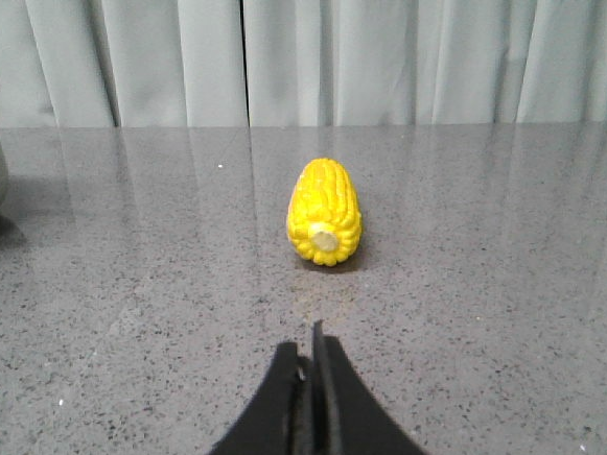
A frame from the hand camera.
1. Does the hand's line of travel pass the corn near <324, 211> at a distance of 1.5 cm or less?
No.
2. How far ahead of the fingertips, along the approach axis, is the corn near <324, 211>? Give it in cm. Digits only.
22.1
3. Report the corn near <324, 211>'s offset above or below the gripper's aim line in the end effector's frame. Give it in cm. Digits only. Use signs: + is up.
-3.0
